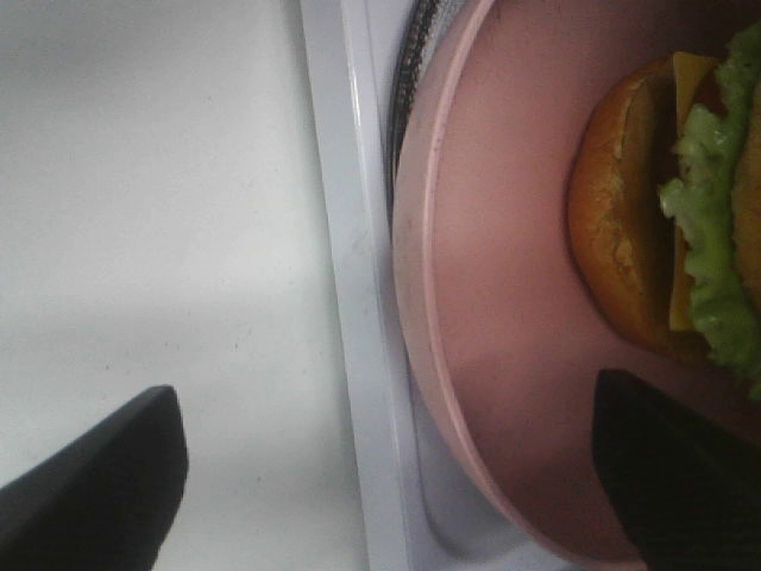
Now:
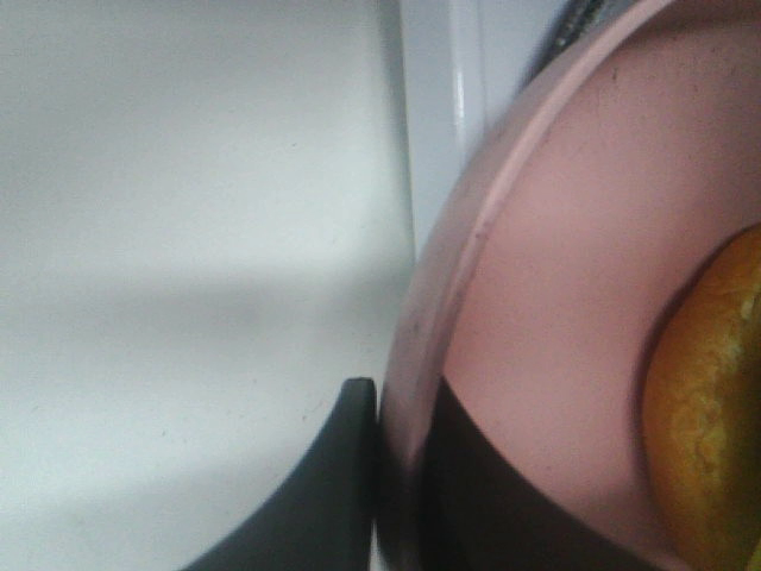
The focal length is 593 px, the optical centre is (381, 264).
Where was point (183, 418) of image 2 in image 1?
[120, 354]
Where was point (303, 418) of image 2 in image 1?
[233, 347]
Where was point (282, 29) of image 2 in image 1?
out of view
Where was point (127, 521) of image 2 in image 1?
hidden
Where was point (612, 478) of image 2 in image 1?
[498, 349]
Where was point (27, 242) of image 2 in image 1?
out of view
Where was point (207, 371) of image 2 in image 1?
[138, 310]
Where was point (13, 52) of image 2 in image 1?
out of view
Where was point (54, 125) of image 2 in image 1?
out of view
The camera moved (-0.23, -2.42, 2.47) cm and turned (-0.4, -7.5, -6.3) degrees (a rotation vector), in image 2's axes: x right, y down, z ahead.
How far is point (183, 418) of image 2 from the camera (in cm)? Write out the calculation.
Same point in image 1: (120, 354)
Lens distortion: small
With the camera's turn undone = (120, 354) rotated by (0.4, 7.5, 6.3) degrees = (201, 322)
Shift in y = 322 - 418 = -96 px
Pixels from centre = 322 - 264 = 58 px
Depth = (focal length * move down - pixels from centre * move ahead) / shift = (593 * (-2.42) - 58 * 2.47) / (-96) = (-1435.06 - 143.26) / (-96) = -1578.32 / (-96) = 16.4 cm
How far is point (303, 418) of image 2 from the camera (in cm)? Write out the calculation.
Same point in image 1: (233, 347)
Lens distortion: small
With the camera's turn undone = (233, 347) rotated by (0.4, 7.5, 6.3) degrees = (306, 329)
Shift in y = 329 - 418 = -89 px
Pixels from centre = 329 - 264 = 65 px
Depth = (focal length * move down - pixels from centre * move ahead) / shift = (593 * (-2.42) - 65 * 2.47) / (-89) = (-1435.06 - 160.55) / (-89) = -1595.61 / (-89) = 17.9 cm
